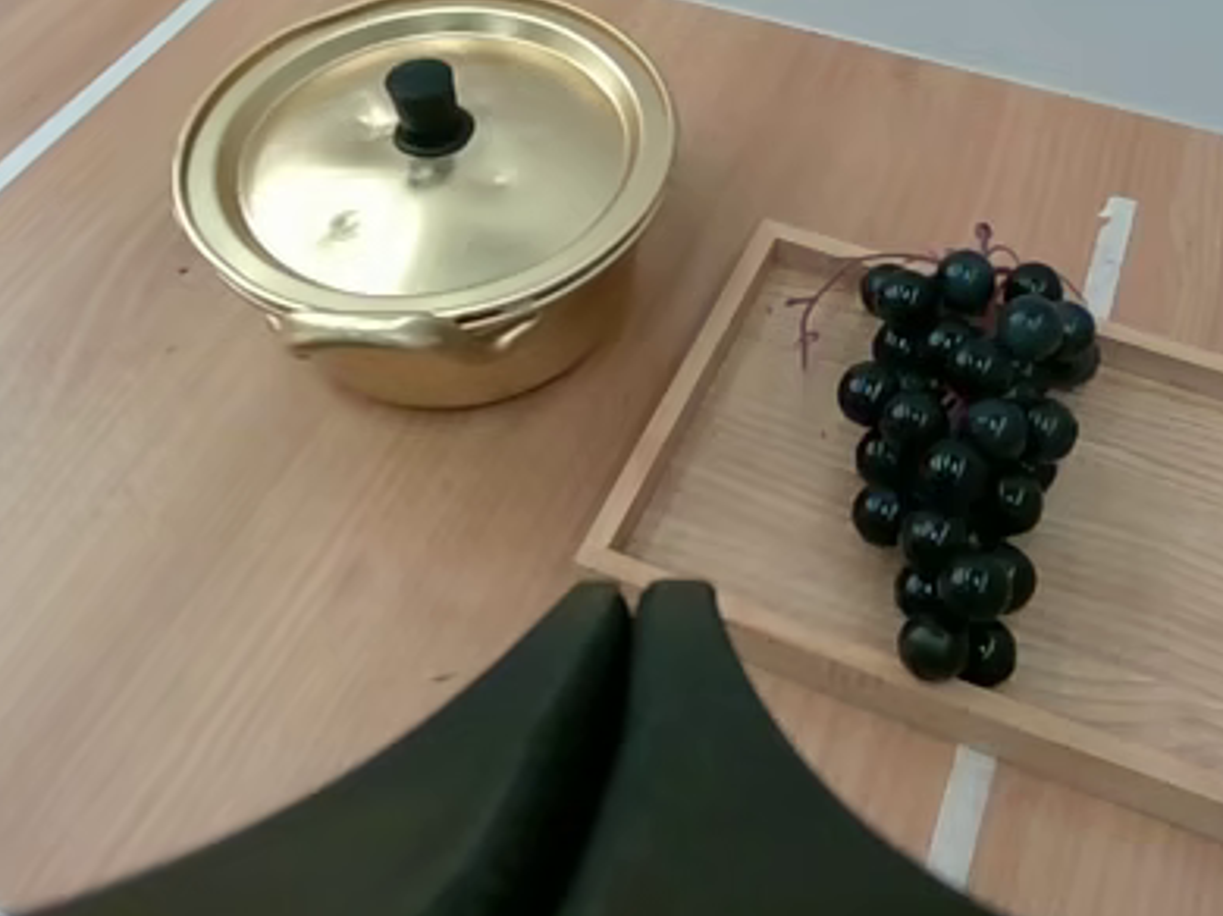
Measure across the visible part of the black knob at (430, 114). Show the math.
Real span: about 3.4 cm
Edges: (420, 57), (438, 159)
Apparent span = sqrt((438 - 420)^2 + (159 - 57)^2) = 104 px
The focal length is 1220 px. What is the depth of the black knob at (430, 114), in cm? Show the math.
Distance from the camera = focal length * real span / apparent span = 1220 * 3.4 / 104 = 39.9 cm
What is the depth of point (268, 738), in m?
0.36
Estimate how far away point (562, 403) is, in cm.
44.4
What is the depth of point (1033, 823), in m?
0.35
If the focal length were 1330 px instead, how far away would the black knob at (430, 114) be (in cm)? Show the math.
Distance from the camera = focal length * real span / apparent span = 1330 * 3.4 / 104 = 43.5 cm
